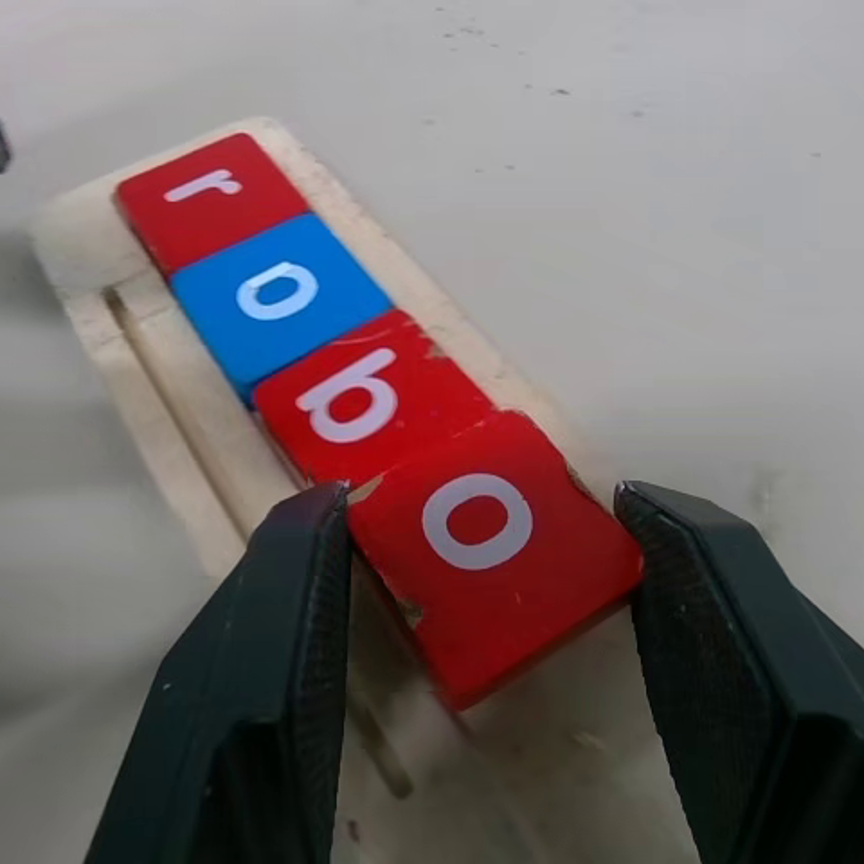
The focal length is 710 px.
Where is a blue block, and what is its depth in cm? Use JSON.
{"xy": [285, 292], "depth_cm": 12.9}
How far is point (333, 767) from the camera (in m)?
0.084
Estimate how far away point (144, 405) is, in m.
0.126
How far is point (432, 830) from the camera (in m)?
0.089
